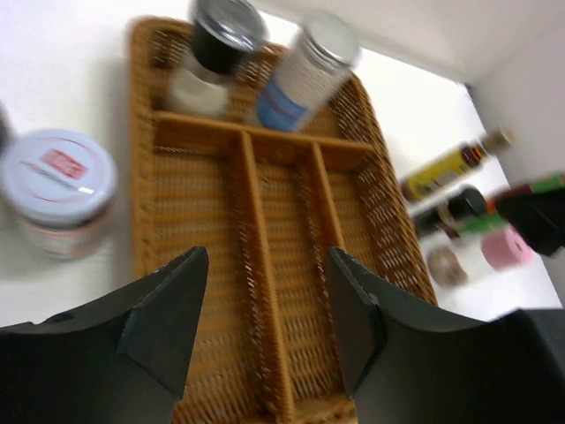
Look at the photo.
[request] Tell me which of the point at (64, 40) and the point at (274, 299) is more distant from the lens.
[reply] point at (64, 40)
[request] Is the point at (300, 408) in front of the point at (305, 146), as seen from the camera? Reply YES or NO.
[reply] YES.
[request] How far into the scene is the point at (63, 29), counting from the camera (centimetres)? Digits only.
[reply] 35.6
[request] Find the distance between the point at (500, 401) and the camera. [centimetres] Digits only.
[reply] 3.8
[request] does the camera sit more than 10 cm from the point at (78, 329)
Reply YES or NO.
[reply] NO.
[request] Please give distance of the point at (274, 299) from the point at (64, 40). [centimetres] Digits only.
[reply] 33.9
